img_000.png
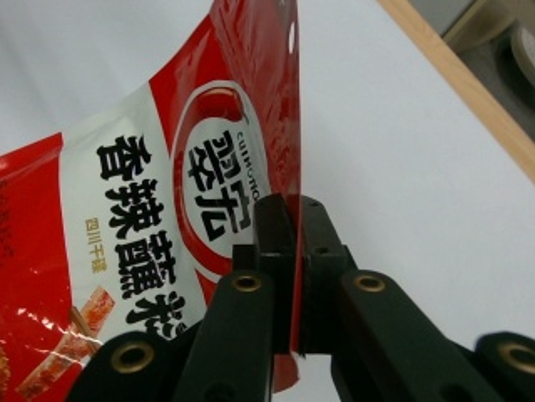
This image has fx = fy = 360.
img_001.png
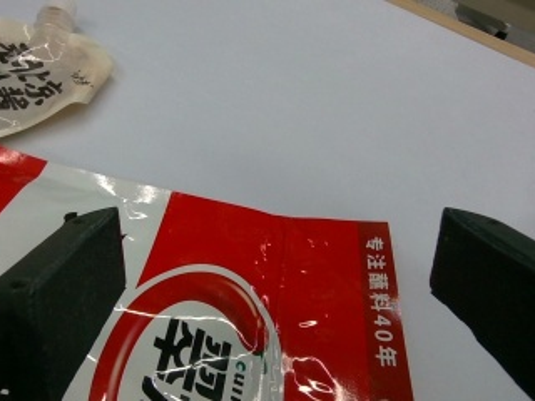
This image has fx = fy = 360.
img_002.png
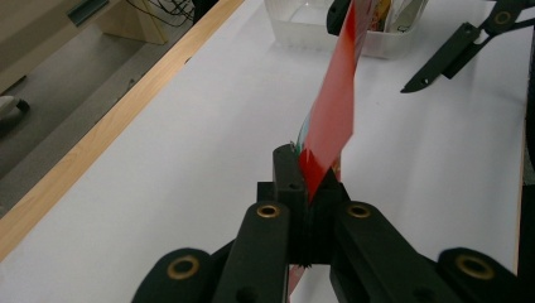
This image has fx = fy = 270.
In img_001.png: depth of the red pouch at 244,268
15 cm

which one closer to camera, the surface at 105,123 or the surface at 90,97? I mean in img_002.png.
the surface at 105,123

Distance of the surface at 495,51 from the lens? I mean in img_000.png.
168 cm

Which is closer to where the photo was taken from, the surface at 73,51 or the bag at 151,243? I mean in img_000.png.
the bag at 151,243

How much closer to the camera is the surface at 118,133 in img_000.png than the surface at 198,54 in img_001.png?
6 cm

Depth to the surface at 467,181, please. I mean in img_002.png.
29 cm

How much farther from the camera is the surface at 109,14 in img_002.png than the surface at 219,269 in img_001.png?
151 cm

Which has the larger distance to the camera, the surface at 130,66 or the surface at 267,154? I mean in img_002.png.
the surface at 130,66

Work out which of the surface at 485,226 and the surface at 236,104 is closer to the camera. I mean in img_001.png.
the surface at 485,226

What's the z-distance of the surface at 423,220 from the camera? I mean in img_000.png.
29 cm

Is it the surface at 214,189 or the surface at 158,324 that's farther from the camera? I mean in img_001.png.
the surface at 214,189

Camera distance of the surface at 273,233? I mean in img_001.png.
16 cm

